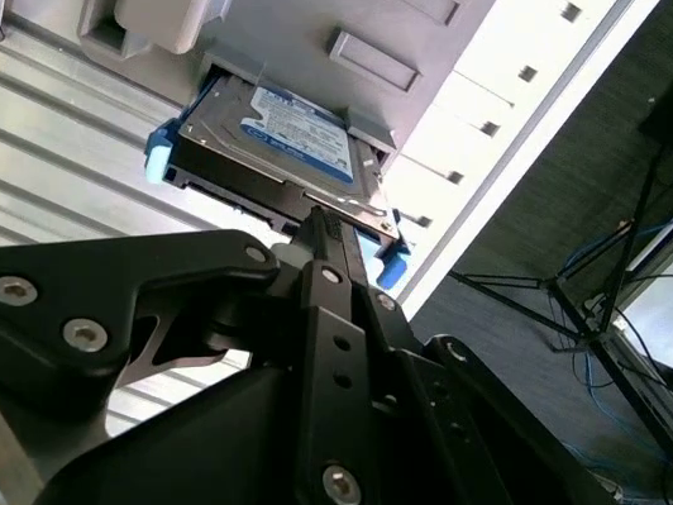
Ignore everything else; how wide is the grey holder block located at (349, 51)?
18 mm
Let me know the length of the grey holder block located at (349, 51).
57 mm
